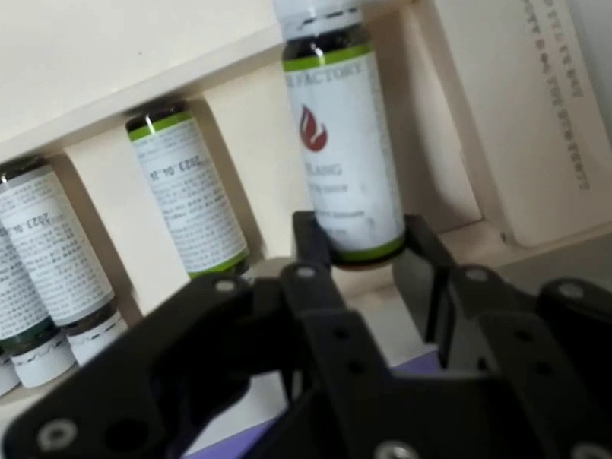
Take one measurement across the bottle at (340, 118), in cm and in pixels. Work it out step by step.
Real size ≈ 2.3 cm
Endpoints: (297, 127), (383, 110)
Apparent size = √((383 - 297)² + (127 - 110)²) = 88 px
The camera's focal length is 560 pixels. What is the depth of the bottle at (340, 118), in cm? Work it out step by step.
Distance from the camera = focal length × real size / apparent size = 560 × 2.3 / 88 = 14.6 cm
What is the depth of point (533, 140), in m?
0.169
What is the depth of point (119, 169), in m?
0.214
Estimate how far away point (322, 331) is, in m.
0.098
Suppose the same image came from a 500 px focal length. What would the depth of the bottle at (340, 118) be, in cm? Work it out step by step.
Distance from the camera = focal length × real size / apparent size = 500 × 2.3 / 88 = 13.1 cm
